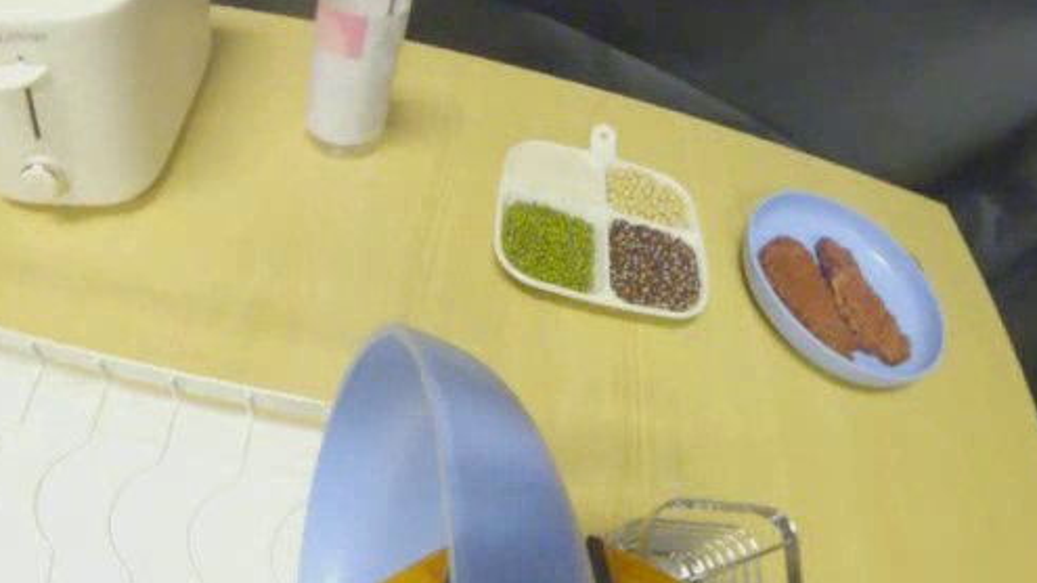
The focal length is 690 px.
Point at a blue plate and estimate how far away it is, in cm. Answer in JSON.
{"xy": [797, 214], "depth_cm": 56.6}
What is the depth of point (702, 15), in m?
0.695
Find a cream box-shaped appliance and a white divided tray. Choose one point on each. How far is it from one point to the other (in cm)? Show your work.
Cream box-shaped appliance: at (78, 40), depth ≈ 26.9 cm
White divided tray: at (554, 173), depth ≈ 50.4 cm
Gap across the image ≈ 24.9 cm
Depth gap = 50.4 − 26.9 = 23.5 cm
Distance = √(gap across the image² + depth gap²) = √(24.9² + 23.5²) = 34.2 cm
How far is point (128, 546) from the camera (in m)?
0.254
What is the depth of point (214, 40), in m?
0.522
